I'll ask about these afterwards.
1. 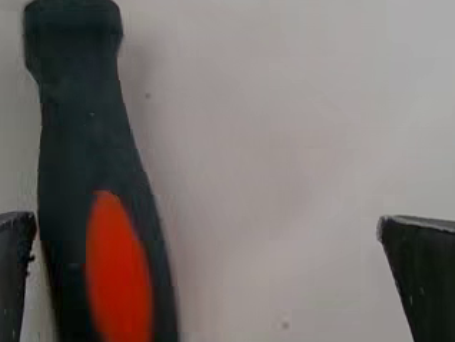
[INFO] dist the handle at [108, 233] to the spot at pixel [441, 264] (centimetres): 5.8
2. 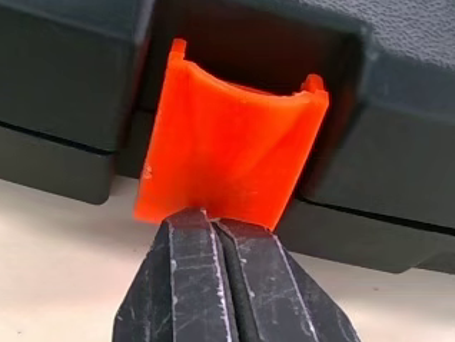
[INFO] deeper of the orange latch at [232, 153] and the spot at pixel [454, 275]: spot at pixel [454, 275]
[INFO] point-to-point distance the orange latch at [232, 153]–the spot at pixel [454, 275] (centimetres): 8.4
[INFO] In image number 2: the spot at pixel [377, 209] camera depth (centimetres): 10.9
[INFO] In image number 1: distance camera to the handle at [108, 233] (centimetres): 10.6
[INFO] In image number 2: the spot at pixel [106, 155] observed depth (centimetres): 10.8
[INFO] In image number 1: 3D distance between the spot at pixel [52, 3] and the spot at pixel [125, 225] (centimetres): 5.0
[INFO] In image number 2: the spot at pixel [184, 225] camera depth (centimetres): 8.7
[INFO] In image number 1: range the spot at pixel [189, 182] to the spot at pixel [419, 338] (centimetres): 6.1
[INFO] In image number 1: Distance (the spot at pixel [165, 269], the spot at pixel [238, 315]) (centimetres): 2.2
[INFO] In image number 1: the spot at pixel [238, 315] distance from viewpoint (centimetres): 12.4
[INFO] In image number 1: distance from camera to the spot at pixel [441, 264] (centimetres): 8.6
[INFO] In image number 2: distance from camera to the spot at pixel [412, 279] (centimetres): 14.1
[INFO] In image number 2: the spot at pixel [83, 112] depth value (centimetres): 9.8
